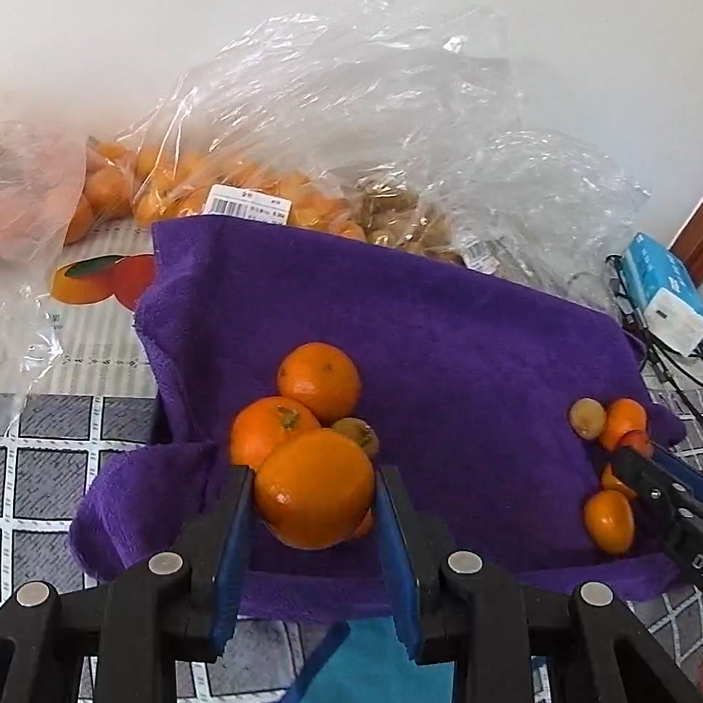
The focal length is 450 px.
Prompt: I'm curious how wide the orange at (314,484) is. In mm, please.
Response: 30 mm

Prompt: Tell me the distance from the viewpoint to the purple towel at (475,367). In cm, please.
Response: 27.9 cm

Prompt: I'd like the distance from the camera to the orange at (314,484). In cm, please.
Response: 10.4 cm

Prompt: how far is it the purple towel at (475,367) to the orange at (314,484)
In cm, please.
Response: 20.7 cm

